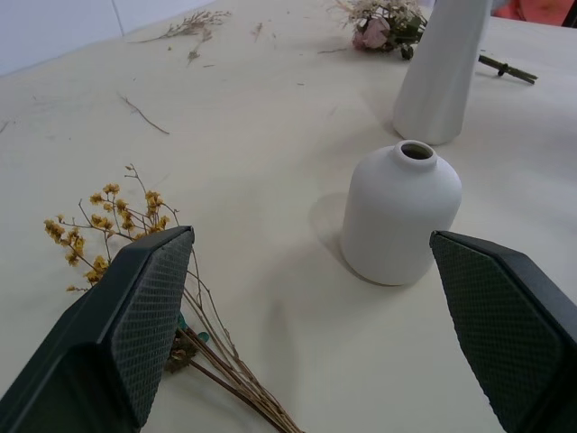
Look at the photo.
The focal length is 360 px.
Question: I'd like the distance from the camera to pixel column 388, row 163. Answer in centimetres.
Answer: Somewhere near 20.4 cm.

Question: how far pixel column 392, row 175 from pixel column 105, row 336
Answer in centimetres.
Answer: Estimated: 17.5 cm.

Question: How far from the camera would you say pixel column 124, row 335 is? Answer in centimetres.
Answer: Around 6.1 cm.

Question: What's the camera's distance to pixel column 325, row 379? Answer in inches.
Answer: It's 8.0 in away.

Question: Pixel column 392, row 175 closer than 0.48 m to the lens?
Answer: yep

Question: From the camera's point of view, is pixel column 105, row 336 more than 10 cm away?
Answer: nope

